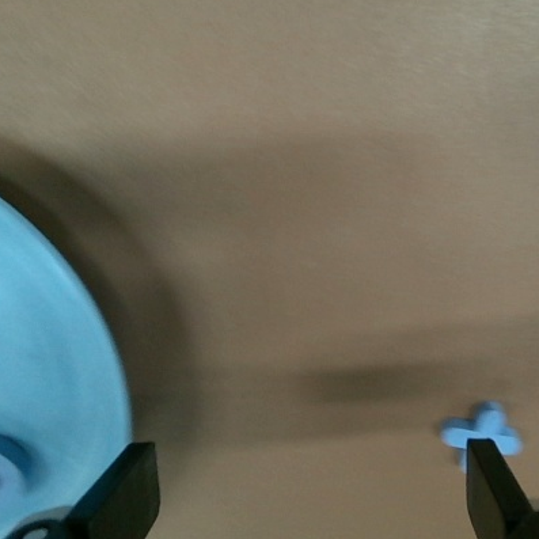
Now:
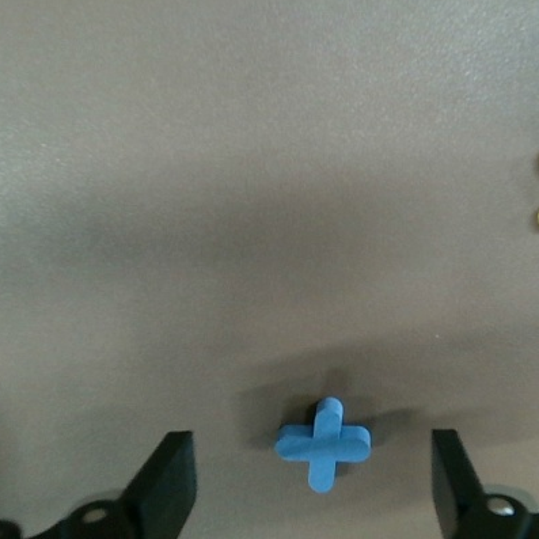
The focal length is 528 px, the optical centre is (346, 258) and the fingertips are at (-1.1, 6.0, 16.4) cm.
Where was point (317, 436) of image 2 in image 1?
[480, 431]
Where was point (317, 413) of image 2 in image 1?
[479, 413]
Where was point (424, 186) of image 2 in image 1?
out of view
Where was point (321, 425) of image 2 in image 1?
[483, 423]
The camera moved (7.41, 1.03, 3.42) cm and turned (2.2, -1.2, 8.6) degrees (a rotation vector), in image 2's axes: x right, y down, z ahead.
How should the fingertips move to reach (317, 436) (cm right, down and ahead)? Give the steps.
In image 1: (480, 431)
Lens distortion: small
Corrected for the turn = (480, 431) rotated by (-2.2, 1.2, -8.6) degrees = (520, 431)
Disparity in x = 520 − 317 = 203 px
Pixels from centre = 520 − 346 = 174 px
Depth = (focal length × move right − pixels from centre × move ahead) / disparity = (528 × 7.41 − 174 × 3.42) / 203 = (3912.48 − 595.08) / 203 = 3317.4 / 203 = 16.3 cm
Right of the camera = (x − centre x) × depth / focal length = (317 − 346) × 16.3 / 528 = -0.9 cm
Down from the camera = (y − centre y) × depth / focal length = (436 − 258) × 16.3 / 528 = 5.5 cm
From the fingertips = (right, down, depth) − fingertips = (-0.9, 5.5, 16.3) − (-1.1, 6.0, 16.4) = (0.2, -0.5, -0.1) cm
Is that point where the fingertips would close? yes
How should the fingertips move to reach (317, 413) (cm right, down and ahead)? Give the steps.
In image 1: (479, 413)
Lens distortion: small
Corrected for the turn = (479, 413) rotated by (-2.2, 1.2, -8.6) degrees = (516, 413)
Disparity in x = 516 − 317 = 199 px
Pixels from centre = 516 − 346 = 170 px
Depth = (focal length × move right − pixels from centre × move ahead) / disparity = (528 × 7.41 − 170 × 3.42) / 199 = (3912.48 − 581.4) / 199 = 3331.08 / 199 = 16.7 cm
Right of the camera = (x − centre x) × depth / focal length = (317 − 346) × 16.7 / 528 = -0.9 cm
Down from the camera = (y − centre y) × depth / focal length = (413 − 258) × 16.7 / 528 = 4.9 cm
From the fingertips = (right, down, depth) − fingertips = (-0.9, 4.9, 16.7) − (-1.1, 6.0, 16.4) = (0.2, -1.1, 0.3) cm
Is that point where the fingertips would close? maybe
